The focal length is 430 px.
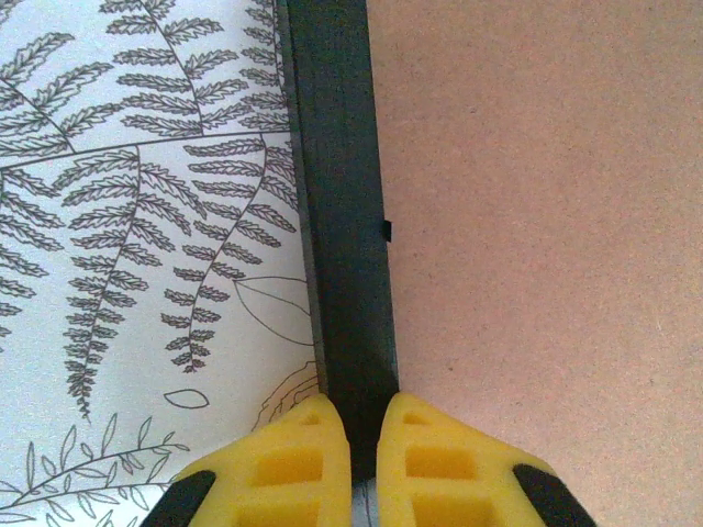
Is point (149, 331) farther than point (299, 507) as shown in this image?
Yes

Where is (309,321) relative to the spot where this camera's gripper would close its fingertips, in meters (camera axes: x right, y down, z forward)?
(-0.013, -0.021, 0.006)

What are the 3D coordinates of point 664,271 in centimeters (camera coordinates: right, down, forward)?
(9.2, 0.2, 12.7)

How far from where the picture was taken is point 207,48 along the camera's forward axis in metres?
0.088

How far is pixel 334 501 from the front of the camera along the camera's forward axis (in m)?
0.063

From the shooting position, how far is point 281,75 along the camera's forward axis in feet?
0.303

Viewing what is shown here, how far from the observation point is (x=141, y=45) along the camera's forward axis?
0.277ft

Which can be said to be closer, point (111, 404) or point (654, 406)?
point (111, 404)

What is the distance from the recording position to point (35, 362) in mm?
86

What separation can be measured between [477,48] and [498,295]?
6.2 centimetres

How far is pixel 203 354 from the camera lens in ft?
0.309

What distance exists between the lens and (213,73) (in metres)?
0.089

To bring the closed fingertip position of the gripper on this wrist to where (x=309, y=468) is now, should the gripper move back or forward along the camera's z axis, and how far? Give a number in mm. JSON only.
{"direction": "back", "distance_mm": 30}

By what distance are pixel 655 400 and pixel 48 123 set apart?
6.88 inches

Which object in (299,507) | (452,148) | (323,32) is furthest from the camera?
(452,148)

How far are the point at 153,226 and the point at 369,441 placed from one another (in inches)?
2.57

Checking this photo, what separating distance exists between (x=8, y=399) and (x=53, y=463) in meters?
0.016

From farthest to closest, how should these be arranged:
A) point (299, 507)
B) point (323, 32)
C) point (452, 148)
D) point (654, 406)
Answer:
point (654, 406)
point (452, 148)
point (323, 32)
point (299, 507)

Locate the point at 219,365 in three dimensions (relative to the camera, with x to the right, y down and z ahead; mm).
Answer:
(-30, 23, 95)

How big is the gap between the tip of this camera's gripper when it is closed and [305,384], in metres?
0.016

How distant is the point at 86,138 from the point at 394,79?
0.067m

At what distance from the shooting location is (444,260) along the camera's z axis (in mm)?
107

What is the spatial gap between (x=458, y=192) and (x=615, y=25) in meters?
0.064

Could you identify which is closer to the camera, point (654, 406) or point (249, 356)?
point (249, 356)

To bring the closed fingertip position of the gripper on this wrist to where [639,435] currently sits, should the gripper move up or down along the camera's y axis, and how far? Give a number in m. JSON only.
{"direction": "down", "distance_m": 0.019}

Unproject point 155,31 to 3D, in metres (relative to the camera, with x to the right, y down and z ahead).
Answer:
(-0.040, -0.047, 0.085)

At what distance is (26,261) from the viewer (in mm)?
83
